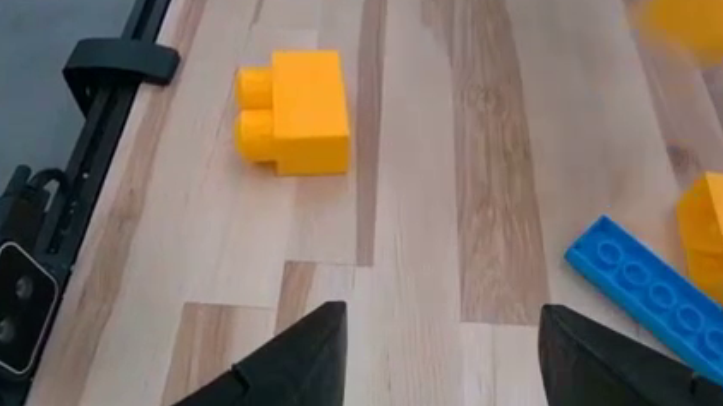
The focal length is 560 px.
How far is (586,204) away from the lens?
0.308 meters

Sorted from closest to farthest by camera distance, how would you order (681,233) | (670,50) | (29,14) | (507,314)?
(507,314)
(681,233)
(670,50)
(29,14)

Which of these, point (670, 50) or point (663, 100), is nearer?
point (663, 100)

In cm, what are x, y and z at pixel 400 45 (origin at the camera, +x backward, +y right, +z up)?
(-37.3, 2.6, 10.4)

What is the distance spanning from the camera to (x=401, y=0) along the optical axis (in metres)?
0.399

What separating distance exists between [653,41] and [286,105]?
0.277 m

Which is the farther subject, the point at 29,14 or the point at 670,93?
the point at 29,14

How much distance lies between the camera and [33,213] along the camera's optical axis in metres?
0.254

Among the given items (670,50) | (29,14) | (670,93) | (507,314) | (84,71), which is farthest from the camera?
(29,14)

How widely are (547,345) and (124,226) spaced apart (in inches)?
9.51

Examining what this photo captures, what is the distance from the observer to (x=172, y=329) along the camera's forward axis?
0.256 meters

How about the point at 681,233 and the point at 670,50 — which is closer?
the point at 681,233

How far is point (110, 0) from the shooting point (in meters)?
1.587

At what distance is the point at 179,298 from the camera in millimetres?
264

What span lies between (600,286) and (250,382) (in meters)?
0.245

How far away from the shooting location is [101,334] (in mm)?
253

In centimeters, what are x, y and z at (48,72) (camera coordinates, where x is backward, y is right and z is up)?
(-142.7, -77.1, 32.0)

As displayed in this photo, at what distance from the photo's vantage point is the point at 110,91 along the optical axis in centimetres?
33.4

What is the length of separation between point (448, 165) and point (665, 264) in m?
0.126

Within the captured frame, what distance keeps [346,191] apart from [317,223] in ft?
0.085

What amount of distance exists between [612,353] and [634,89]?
336 millimetres

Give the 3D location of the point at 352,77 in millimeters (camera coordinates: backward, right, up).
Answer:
(-352, -5, 78)

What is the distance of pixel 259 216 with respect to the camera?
292mm
